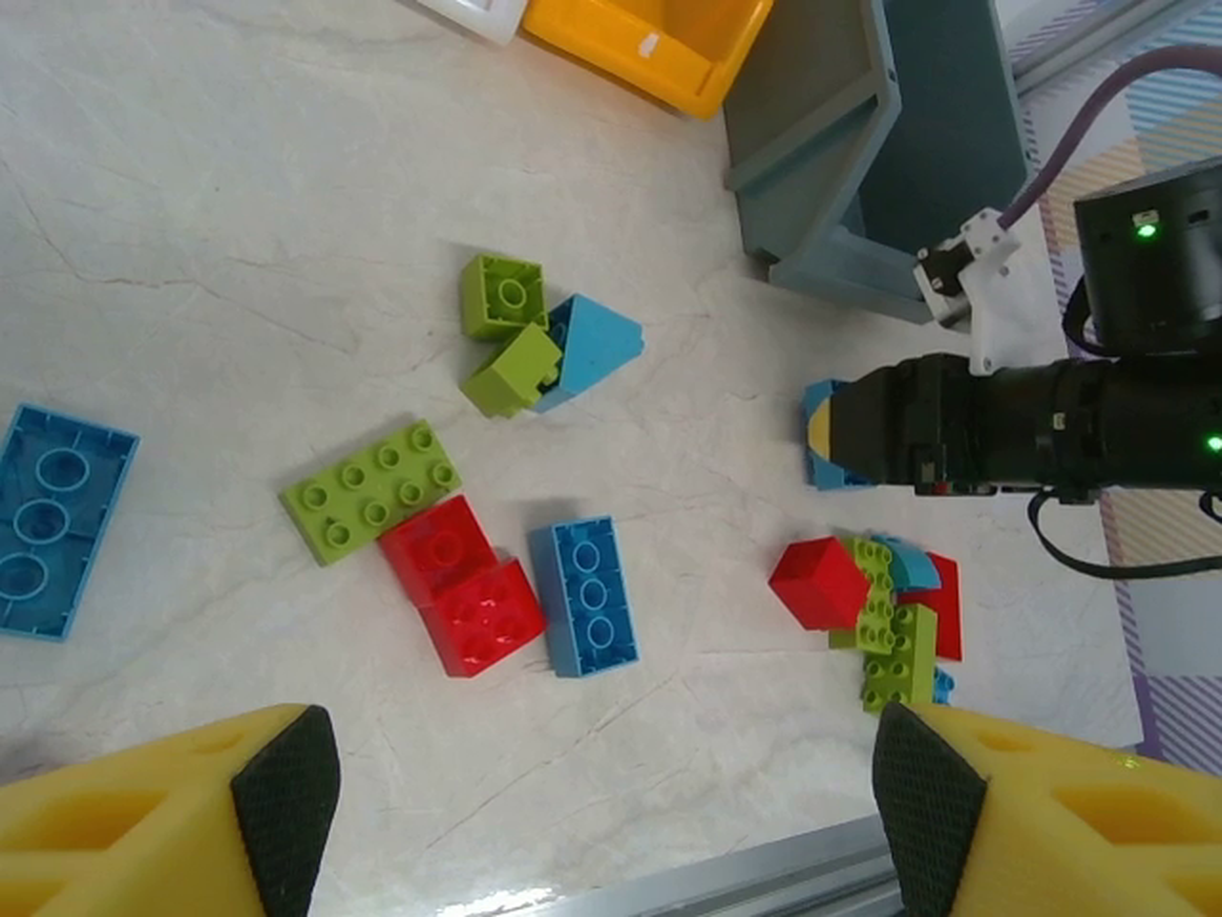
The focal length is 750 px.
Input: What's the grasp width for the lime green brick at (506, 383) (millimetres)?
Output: 24
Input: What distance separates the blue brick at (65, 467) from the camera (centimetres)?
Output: 22.1
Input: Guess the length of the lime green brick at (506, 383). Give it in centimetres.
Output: 4.3
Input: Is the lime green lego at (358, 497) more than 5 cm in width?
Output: Nope
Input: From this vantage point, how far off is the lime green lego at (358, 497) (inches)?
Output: 11.0
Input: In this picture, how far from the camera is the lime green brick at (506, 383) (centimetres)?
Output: 30.5
